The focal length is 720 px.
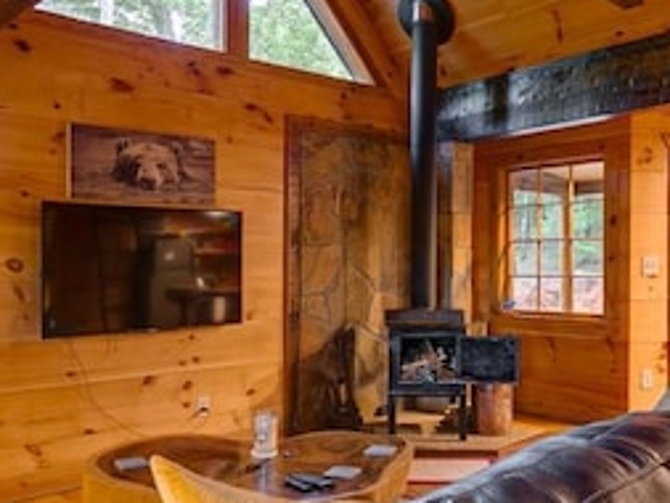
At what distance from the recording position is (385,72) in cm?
507

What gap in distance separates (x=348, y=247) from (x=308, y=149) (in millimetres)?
720

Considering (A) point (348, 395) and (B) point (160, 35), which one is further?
(A) point (348, 395)

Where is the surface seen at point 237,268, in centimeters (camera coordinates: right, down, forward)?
(-58, 10, 427)

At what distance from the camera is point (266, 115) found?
450cm

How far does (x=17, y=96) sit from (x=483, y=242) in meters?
3.57

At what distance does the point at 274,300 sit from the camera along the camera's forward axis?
15.0 feet

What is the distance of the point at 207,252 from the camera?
4113 millimetres

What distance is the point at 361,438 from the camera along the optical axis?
306 centimetres

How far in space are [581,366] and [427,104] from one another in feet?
7.16

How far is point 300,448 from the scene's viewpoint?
285cm

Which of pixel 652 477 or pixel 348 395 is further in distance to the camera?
pixel 348 395

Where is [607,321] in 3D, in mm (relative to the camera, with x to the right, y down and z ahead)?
(1887, 483, 5028)

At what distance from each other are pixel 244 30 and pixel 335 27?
2.39 feet

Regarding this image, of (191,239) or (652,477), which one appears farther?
(191,239)

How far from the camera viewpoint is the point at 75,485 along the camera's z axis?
3710 millimetres

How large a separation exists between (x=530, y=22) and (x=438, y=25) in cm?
57

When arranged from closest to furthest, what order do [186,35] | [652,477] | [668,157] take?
1. [652,477]
2. [186,35]
3. [668,157]

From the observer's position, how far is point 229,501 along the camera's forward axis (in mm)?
1160

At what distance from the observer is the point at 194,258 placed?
4.05 m

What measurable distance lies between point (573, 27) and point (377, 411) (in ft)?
8.96

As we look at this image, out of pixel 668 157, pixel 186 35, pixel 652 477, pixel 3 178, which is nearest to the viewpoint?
pixel 652 477

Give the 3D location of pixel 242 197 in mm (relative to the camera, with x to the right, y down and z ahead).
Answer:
(-563, -331, 4387)
